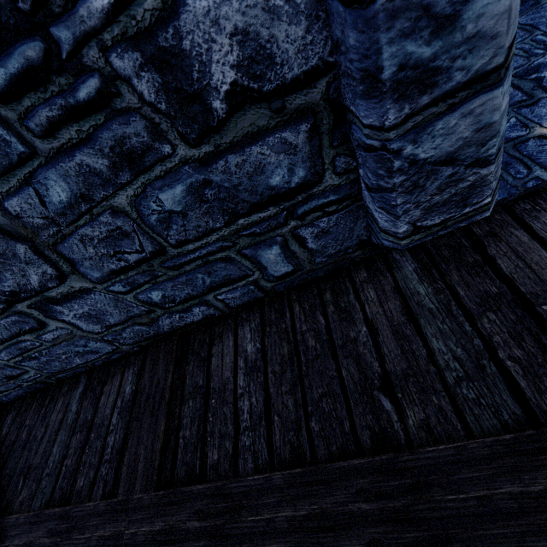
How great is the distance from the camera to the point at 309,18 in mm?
891

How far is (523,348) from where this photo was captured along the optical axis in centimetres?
116

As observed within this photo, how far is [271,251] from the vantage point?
1.68 meters

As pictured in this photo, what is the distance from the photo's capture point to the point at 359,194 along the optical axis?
4.67 ft

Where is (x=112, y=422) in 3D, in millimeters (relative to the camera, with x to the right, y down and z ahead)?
(-1252, 1159, 2125)

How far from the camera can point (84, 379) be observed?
2.63 m

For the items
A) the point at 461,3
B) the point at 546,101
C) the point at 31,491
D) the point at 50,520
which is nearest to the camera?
the point at 461,3

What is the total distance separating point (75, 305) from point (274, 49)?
197cm

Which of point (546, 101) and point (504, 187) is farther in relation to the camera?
point (546, 101)

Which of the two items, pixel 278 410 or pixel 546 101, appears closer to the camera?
pixel 278 410

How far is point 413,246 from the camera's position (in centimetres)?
168

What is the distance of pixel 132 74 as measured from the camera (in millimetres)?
961

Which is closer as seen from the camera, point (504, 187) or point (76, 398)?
point (504, 187)

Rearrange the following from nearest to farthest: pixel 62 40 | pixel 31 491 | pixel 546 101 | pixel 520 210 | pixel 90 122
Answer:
pixel 62 40
pixel 90 122
pixel 520 210
pixel 546 101
pixel 31 491

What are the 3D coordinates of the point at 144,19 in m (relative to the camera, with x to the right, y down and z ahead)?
(-0.40, -0.80, 0.86)

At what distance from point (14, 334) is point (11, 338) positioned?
9 centimetres

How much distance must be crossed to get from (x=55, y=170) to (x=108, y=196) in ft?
0.70

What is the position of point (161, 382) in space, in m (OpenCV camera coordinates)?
(-0.84, 0.82, 2.05)

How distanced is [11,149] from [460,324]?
6.95ft

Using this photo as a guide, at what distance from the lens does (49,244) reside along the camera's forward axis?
4.90 feet

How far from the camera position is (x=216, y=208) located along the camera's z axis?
1410 mm

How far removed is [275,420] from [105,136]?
1583 millimetres

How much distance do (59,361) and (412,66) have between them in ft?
10.7
